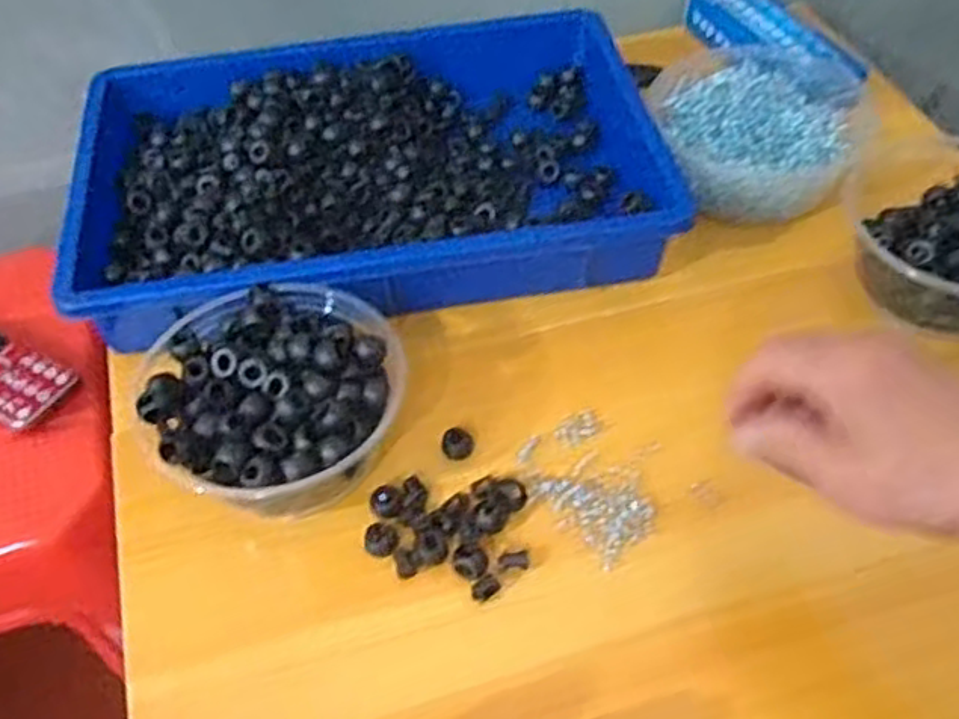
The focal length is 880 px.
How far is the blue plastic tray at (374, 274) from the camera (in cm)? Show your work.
Endpoints: (53, 278), (688, 187)
Real size ≈ 41.9 cm
Size in pixels = sqrt((688 - 53)^2 + (278 - 187)^2) = 641 px
Depth = focal length * real size / size in pixels = 880 * 41.9 / 641 = 57.5 cm
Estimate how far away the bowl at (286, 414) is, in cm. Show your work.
Endpoints: (135, 399), (404, 399)
Real size ≈ 14.0 cm
Size in pixels = 404 - 135 = 269 px
Depth = focal length * real size / size in pixels = 880 * 14.0 / 269 = 45.8 cm
